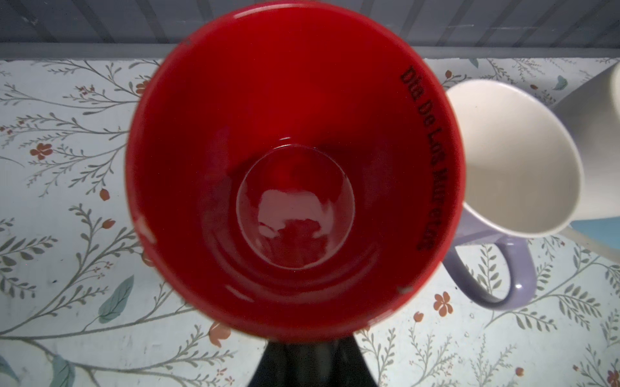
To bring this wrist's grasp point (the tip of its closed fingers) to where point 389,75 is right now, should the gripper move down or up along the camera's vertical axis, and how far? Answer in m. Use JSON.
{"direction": "up", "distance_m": 0.094}

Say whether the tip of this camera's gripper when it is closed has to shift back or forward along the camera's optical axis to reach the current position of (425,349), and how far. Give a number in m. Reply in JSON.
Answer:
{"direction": "forward", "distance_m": 0.070}

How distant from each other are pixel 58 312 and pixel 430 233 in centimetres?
23.6

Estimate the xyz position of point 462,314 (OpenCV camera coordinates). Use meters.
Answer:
(0.122, 0.090, 0.174)

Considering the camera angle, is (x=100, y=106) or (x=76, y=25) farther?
(x=76, y=25)

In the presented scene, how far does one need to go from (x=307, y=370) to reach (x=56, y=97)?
291 millimetres

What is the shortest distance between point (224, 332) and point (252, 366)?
0.096ft

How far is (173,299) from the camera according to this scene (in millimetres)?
158

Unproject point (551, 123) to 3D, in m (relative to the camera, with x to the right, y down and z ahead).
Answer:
(0.141, -0.039, 0.127)

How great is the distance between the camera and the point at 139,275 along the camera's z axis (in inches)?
6.32

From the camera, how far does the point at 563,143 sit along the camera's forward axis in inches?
4.85

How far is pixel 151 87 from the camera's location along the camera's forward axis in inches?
2.58

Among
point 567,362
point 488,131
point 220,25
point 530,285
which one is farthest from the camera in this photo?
point 567,362

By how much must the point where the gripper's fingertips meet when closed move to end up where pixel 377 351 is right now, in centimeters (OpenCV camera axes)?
(5.1, 5.8, 6.6)

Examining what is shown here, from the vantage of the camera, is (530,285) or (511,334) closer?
(530,285)

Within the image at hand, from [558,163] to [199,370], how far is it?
253 millimetres

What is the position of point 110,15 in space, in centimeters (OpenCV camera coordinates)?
(-20.1, -16.8, 21.9)

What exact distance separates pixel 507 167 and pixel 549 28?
282 mm

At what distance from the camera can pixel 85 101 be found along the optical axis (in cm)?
19.6

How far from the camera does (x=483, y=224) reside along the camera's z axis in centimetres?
10.5

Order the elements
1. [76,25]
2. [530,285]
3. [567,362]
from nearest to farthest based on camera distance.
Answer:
1. [530,285]
2. [567,362]
3. [76,25]

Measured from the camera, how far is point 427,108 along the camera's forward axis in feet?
0.260

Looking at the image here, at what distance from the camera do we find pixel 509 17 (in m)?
0.260

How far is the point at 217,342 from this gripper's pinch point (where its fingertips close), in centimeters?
9.9

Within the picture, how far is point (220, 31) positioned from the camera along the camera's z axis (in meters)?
0.074

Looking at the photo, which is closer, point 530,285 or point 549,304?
point 530,285

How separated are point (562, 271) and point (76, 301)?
38.9cm
